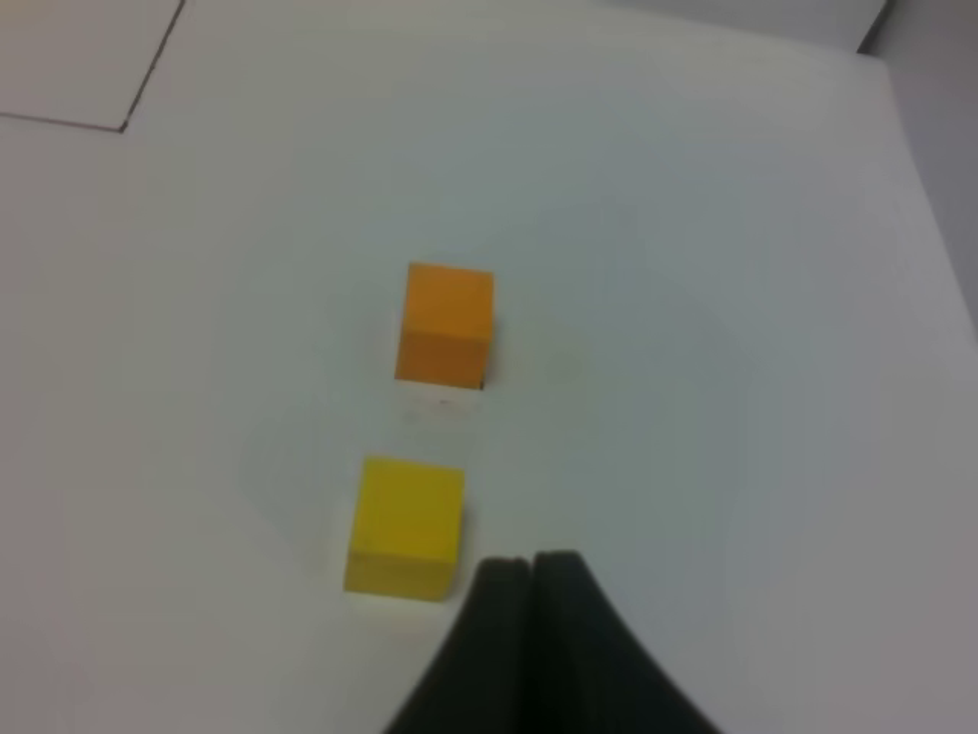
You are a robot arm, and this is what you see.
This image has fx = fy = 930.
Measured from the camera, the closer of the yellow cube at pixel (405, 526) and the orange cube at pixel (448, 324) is the yellow cube.
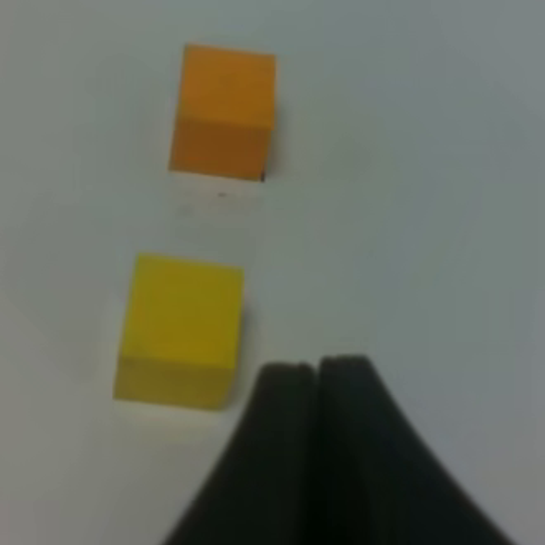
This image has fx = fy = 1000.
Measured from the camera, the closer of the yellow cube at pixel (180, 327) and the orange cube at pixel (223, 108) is the yellow cube.
